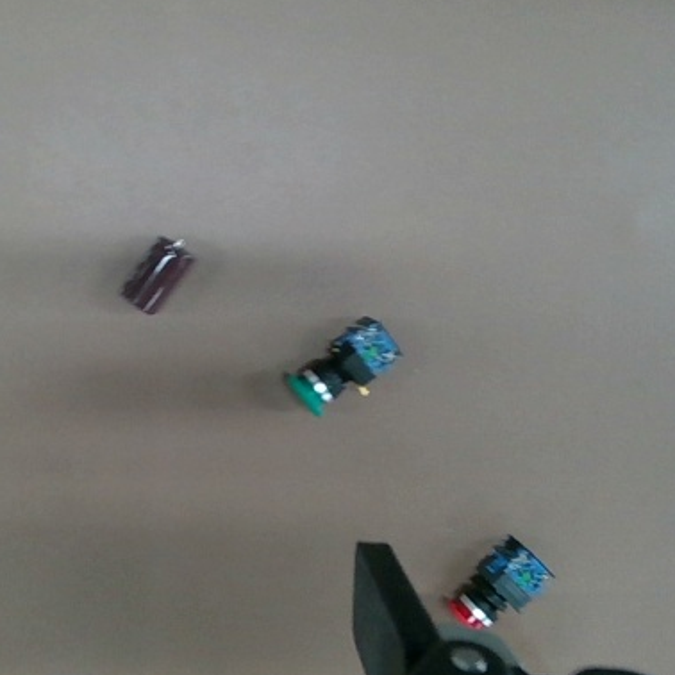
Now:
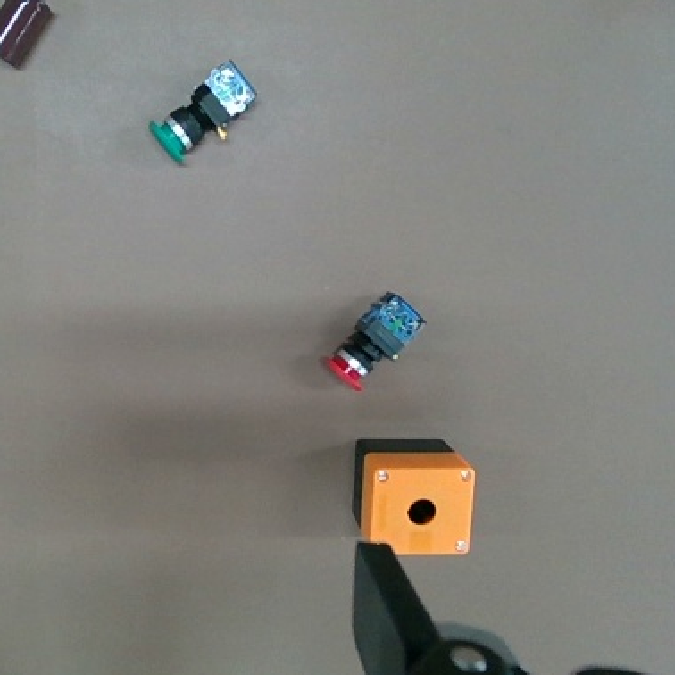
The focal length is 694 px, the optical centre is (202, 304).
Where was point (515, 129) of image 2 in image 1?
[646, 383]
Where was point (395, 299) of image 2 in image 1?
[523, 551]
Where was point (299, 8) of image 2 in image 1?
[442, 262]
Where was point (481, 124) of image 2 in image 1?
[613, 377]
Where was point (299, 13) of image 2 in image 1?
[442, 267]
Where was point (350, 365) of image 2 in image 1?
[474, 614]
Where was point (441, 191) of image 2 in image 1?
[570, 441]
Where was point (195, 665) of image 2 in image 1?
out of view
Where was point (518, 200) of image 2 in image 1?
[645, 451]
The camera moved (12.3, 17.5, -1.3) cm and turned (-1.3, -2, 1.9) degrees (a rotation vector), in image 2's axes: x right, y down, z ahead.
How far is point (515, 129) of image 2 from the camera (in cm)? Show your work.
In image 1: (646, 383)
Lens distortion: small
Corrected for the turn = (646, 383) rotated by (1.3, 2, -1.9) degrees = (682, 353)
Shift in y = 353 - 129 = 224 px
Pixels from centre = 353 - 304 = 49 px
Depth = (focal length * move down - pixels from centre * move ahead) / shift = (694 * 17.5 - 49 * (-1.3)) / 224 = (12145 - (-63.7)) / 224 = 12208.7 / 224 = 54.5 cm
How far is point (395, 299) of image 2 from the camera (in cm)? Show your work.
In image 1: (523, 551)
Lens distortion: small
Corrected for the turn = (523, 551) rotated by (1.3, 2, -1.9) degrees = (558, 526)
Shift in y = 526 - 299 = 227 px
Pixels from centre = 526 - 304 = 222 px
Depth = (focal length * move down - pixels from centre * move ahead) / shift = (694 * 17.5 - 222 * (-1.3)) / 227 = (12145 - (-288.6)) / 227 = 12433.6 / 227 = 54.8 cm
